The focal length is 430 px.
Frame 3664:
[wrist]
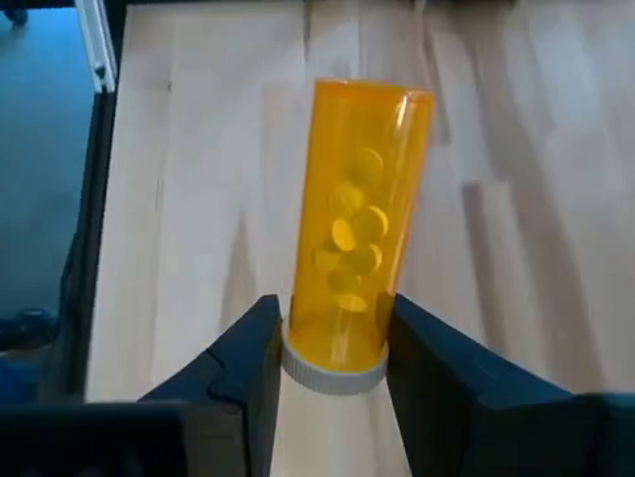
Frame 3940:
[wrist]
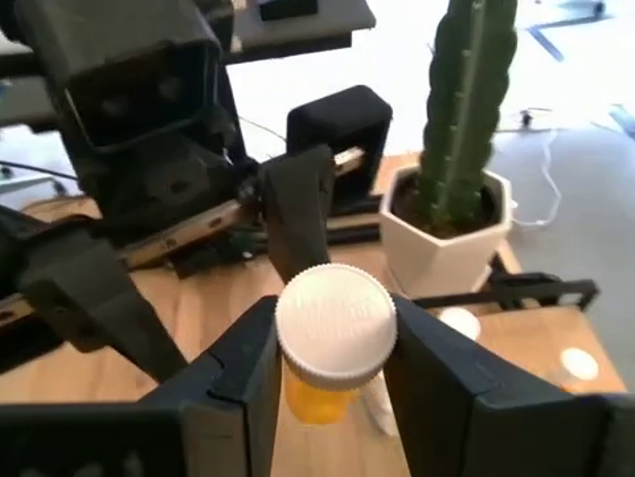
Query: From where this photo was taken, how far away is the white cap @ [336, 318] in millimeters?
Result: Close to 90 millimeters.
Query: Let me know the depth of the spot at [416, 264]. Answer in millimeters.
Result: It's about 471 millimeters away.
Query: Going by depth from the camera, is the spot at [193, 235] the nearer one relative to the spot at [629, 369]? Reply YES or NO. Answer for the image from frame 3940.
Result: YES
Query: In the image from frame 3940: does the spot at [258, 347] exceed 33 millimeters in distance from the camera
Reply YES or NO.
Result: YES
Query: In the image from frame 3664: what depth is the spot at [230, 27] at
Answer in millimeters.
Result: About 432 millimeters from the camera.
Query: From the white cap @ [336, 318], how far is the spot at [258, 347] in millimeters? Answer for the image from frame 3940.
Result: Around 22 millimeters.
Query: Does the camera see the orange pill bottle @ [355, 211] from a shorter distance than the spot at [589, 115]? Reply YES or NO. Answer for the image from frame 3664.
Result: YES
